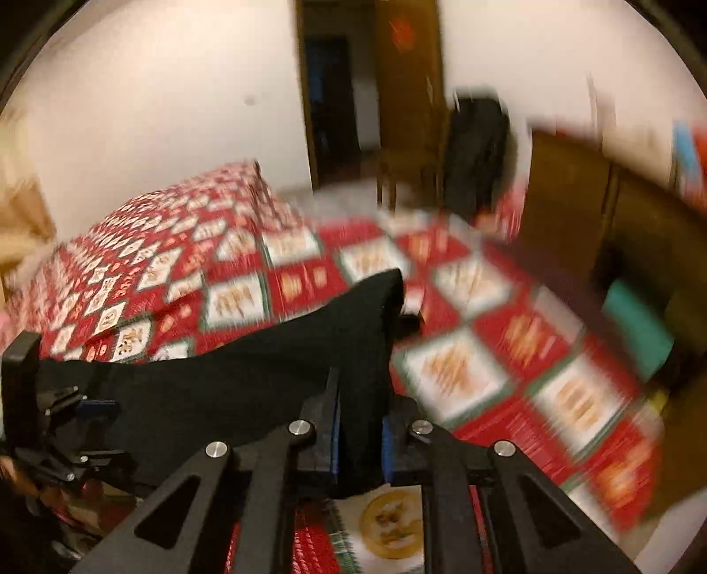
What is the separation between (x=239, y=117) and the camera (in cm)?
174.4

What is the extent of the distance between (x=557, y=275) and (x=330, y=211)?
1.99 metres

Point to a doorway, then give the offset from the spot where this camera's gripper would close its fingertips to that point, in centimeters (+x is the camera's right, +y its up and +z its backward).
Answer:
(336, 111), offset (-28.9, 281.9, -306.4)

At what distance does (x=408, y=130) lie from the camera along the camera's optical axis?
1899 mm

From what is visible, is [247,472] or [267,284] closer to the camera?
[247,472]

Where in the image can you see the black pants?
(248, 375)

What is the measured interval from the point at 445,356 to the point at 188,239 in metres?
0.58

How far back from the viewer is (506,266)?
13.28 inches

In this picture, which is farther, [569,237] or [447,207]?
[447,207]

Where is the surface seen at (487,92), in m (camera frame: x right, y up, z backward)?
(0.795, 1.286, -1.124)

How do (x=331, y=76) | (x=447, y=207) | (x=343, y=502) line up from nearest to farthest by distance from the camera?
(x=343, y=502) → (x=447, y=207) → (x=331, y=76)

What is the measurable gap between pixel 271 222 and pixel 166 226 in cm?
33.3

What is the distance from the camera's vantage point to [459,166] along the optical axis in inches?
56.48

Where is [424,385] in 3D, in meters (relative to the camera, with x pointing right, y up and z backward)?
(0.059, -0.070, -0.223)

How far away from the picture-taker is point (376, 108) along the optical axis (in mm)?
3402

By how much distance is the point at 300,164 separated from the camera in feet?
7.35

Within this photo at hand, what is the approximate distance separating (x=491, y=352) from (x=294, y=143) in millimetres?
2471

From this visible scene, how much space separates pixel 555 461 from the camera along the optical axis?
0.14 meters

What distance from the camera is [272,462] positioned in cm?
6.1
